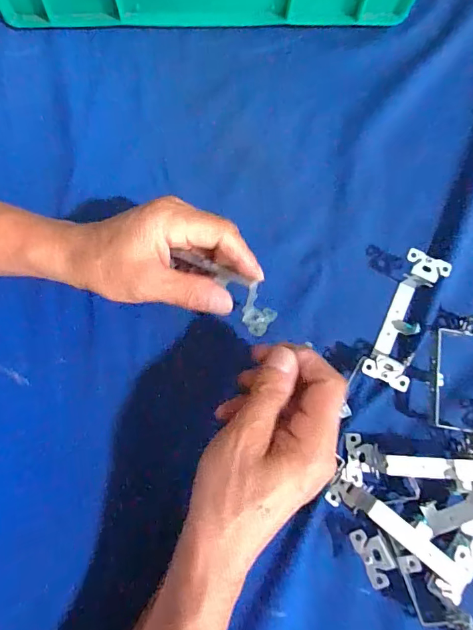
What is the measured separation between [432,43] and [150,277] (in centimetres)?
36.0

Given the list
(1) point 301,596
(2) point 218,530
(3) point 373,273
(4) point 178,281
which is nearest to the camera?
(2) point 218,530

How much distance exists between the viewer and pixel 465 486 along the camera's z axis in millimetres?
300

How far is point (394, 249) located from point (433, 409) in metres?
0.129

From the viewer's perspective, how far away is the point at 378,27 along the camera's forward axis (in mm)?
396

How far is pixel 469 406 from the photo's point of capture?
0.338 meters

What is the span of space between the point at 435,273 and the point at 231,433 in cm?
20.0

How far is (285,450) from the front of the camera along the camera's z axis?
0.791 ft

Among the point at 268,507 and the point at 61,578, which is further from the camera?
the point at 61,578

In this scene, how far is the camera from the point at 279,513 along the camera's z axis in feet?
0.805

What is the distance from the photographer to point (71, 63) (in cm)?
38.2

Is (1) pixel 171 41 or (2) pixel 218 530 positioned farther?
(1) pixel 171 41

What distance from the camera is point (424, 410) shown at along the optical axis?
1.102ft

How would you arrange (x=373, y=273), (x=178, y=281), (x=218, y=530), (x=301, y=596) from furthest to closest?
1. (x=373, y=273)
2. (x=301, y=596)
3. (x=178, y=281)
4. (x=218, y=530)

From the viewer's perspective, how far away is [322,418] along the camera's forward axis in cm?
24.7

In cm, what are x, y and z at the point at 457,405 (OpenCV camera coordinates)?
(16.4, 6.6, 33.8)

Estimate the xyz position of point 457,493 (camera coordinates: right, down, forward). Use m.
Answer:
(0.145, 0.118, 0.304)

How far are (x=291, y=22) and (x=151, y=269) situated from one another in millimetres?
299

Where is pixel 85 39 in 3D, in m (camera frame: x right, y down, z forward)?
(-0.147, -0.269, 0.378)

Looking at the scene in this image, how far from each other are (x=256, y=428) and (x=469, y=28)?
1.416 ft

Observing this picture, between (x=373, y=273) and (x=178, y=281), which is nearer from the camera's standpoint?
(x=178, y=281)

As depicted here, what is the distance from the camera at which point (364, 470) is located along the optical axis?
32.5 cm

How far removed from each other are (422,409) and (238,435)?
16.4 centimetres
